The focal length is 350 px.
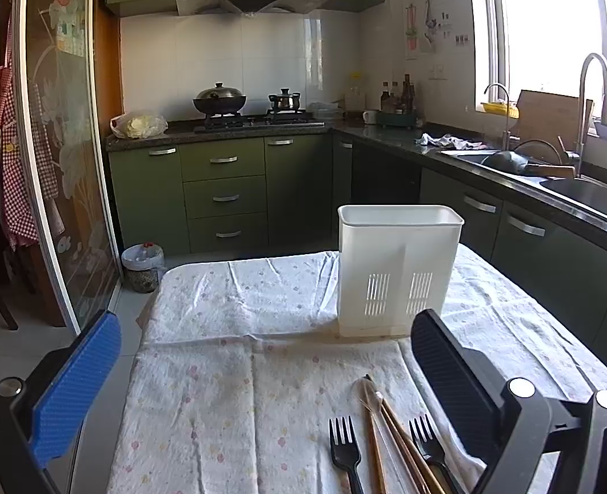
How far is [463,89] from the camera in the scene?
5.168ft

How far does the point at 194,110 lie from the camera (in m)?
2.189

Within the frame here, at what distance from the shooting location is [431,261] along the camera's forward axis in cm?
39.3

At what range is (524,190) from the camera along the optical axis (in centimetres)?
77.9

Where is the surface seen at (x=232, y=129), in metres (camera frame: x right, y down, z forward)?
(-0.390, -0.651, 1.853)

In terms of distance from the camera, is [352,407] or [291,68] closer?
[352,407]

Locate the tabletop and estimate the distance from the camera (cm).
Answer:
[211, 442], 29.2 cm

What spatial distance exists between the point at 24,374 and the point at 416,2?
2852 millimetres

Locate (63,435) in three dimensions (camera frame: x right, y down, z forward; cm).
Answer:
(-5.9, 5.1, 6.5)

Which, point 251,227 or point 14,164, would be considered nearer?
point 14,164

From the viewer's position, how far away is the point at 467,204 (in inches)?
39.02

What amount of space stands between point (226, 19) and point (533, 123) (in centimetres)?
199.5

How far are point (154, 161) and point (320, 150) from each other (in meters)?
0.951

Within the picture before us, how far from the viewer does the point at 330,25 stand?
2.213 meters

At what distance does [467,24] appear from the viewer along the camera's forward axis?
139.6cm

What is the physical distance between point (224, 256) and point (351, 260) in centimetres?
182.1

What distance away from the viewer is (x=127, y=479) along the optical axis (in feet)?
0.778
